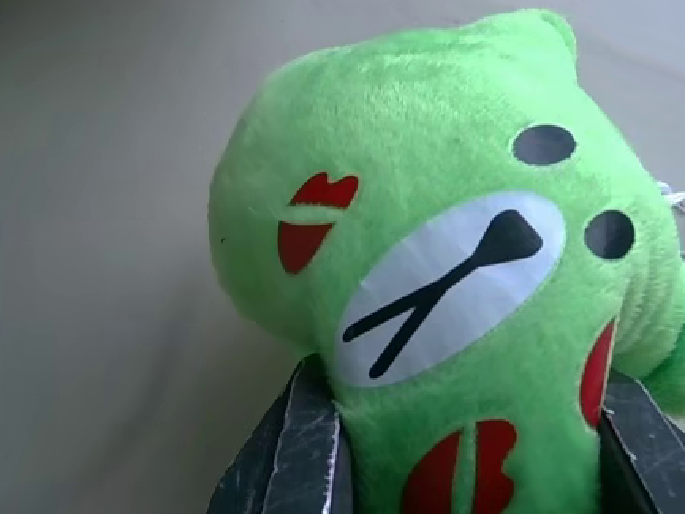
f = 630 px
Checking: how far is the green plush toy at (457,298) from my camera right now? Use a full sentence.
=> The green plush toy at (457,298) sits 69 millimetres from the camera.
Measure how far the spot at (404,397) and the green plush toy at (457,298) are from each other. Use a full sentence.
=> The actual distance between the spot at (404,397) and the green plush toy at (457,298) is close to 13 millimetres.
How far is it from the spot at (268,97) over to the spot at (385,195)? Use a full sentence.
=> The vector from the spot at (268,97) to the spot at (385,195) has a length of 32 millimetres.
